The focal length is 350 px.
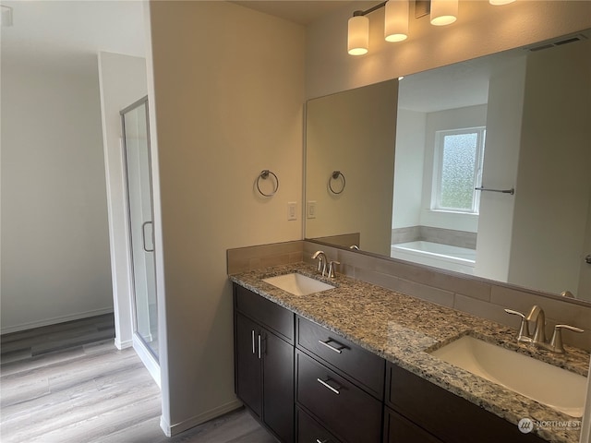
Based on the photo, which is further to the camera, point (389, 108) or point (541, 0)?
point (389, 108)

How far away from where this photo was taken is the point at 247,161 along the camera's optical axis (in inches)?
84.0

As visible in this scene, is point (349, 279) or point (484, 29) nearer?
point (484, 29)

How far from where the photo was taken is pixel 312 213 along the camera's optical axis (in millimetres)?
2402

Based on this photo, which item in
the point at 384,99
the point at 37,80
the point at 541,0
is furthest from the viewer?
the point at 37,80

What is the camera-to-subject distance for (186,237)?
77.3 inches

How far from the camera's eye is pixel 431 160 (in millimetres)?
1755

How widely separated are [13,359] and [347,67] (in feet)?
11.2

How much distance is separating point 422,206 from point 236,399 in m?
1.66

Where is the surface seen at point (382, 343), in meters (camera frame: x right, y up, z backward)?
(0.31, -0.44, -1.26)

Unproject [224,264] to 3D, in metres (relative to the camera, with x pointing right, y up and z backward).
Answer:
(-0.42, -0.26, -2.12)

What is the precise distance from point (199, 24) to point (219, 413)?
2276mm

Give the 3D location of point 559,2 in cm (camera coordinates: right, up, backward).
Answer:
(91, 76, -122)

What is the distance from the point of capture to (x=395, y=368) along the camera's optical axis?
3.95 ft

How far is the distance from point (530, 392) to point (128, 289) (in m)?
2.89

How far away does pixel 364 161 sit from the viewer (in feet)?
7.09

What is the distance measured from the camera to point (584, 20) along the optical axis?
1177mm

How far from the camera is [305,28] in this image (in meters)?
2.27

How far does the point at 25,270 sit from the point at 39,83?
1.77 m

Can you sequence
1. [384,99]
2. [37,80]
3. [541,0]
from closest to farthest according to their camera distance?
[541,0], [384,99], [37,80]

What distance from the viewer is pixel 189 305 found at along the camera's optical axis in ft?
6.64

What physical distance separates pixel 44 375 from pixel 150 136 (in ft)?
6.96

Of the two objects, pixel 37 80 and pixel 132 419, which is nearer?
pixel 132 419
